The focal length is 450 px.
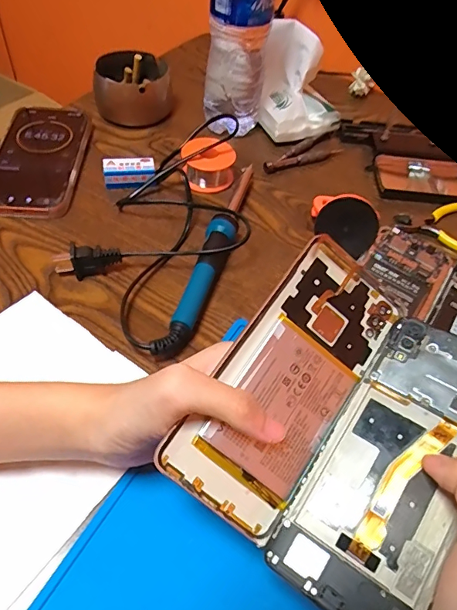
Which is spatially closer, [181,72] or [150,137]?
[150,137]

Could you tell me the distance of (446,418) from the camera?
23.0 centimetres

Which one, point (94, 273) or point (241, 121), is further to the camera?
point (241, 121)

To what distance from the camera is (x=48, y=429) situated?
230 millimetres

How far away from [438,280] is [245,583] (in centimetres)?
28.3

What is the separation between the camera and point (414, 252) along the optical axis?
0.406 metres

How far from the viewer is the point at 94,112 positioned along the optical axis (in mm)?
537

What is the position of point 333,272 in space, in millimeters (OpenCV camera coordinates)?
(61, -19, 262)

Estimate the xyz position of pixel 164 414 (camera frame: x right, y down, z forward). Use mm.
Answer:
(-30, 50, 208)

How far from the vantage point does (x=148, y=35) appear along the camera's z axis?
1.525 metres

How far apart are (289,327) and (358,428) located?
0.208ft

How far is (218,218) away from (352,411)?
0.720 feet

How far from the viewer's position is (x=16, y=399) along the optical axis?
235mm

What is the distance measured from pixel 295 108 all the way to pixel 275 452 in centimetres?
40.9

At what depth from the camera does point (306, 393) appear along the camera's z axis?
239 mm

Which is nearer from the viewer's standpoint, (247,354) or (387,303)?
(247,354)

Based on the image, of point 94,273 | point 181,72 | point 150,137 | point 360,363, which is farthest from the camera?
point 181,72

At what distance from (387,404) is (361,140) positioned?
0.396 metres

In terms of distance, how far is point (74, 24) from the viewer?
1.415m

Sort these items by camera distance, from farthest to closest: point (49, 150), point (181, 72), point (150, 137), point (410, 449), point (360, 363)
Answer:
point (181, 72) → point (150, 137) → point (49, 150) → point (360, 363) → point (410, 449)

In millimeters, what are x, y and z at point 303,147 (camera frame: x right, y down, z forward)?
(86, -180, 518)

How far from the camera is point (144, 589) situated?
244 millimetres

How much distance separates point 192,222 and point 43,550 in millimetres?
281
